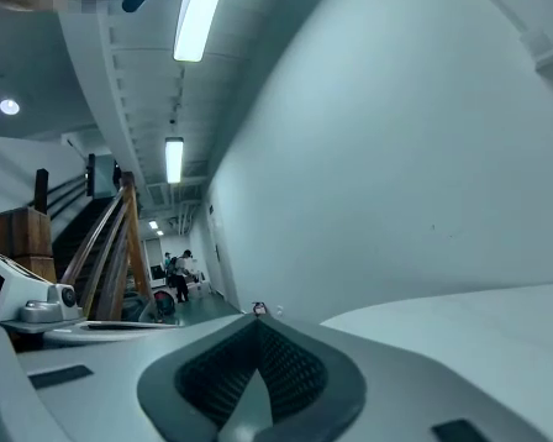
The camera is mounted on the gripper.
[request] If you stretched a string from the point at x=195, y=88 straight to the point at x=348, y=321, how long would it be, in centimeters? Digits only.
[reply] 208.1
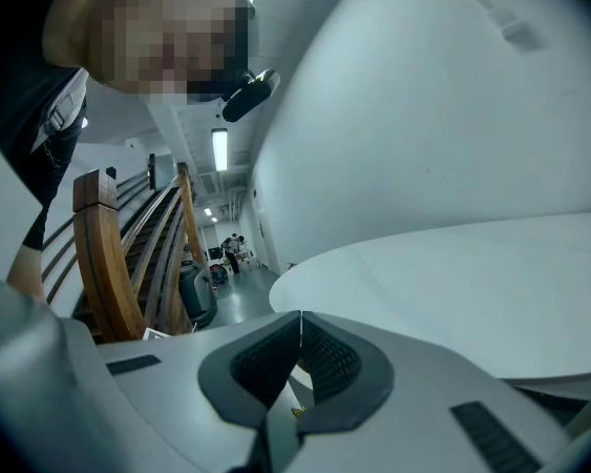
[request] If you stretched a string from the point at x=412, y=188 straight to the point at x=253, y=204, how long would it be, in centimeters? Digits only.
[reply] 338.0
